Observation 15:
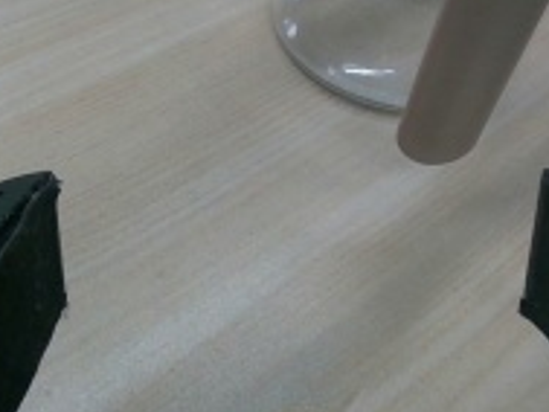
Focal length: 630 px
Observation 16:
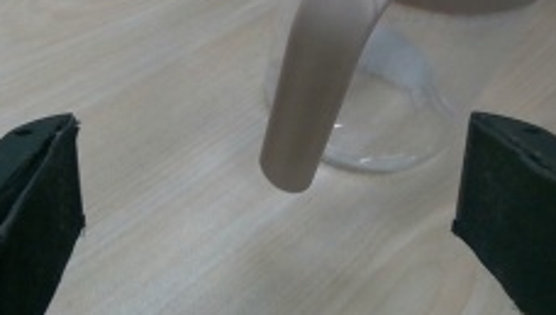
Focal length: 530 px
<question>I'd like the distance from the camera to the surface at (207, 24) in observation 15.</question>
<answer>Roughly 19.7cm</answer>
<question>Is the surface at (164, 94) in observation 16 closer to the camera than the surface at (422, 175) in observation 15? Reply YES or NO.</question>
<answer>NO</answer>
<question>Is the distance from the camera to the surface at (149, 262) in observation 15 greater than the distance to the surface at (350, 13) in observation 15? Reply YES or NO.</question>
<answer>NO</answer>
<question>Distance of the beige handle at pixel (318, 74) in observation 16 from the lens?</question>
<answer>Roughly 12.9cm</answer>
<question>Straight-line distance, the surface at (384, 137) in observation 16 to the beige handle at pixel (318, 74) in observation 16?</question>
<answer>Roughly 6.6cm</answer>
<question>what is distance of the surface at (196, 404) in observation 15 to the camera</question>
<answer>Roughly 13.2cm</answer>
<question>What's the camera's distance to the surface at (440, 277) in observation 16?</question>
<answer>Roughly 18.4cm</answer>
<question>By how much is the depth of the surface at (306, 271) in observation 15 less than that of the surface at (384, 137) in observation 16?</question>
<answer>3.6cm</answer>
